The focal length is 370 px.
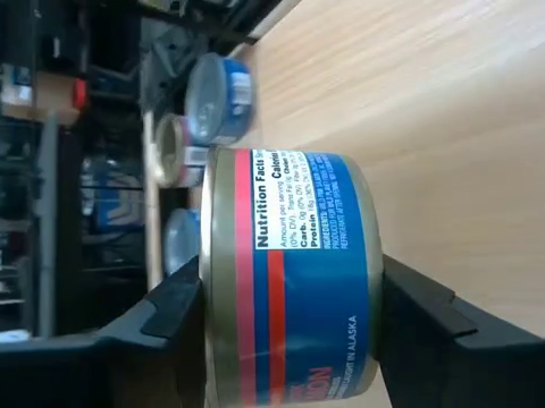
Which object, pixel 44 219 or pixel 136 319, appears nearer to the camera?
pixel 136 319

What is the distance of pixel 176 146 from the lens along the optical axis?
409 mm

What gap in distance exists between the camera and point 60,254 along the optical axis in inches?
24.29

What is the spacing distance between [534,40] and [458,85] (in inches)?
1.04

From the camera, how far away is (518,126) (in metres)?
0.127

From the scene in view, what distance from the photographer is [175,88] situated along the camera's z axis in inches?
17.98

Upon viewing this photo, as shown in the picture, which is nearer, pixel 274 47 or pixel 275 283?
pixel 275 283

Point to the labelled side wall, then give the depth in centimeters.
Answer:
(299,227), 8.5 centimeters

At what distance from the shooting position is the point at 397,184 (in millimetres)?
167

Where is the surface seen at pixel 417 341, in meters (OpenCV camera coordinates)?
(0.028, 0.027, 0.073)

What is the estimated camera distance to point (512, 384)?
1.95 inches

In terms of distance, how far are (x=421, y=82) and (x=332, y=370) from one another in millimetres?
125

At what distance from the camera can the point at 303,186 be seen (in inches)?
3.61

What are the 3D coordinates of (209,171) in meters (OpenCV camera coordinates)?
(-0.016, -0.008, 0.093)

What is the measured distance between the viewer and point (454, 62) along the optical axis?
0.146 m

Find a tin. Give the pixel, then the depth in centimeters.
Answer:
[285, 272], 8.1 centimeters

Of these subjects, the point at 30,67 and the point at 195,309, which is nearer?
the point at 195,309

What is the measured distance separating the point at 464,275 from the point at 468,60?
3.22 inches

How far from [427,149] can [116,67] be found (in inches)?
81.19
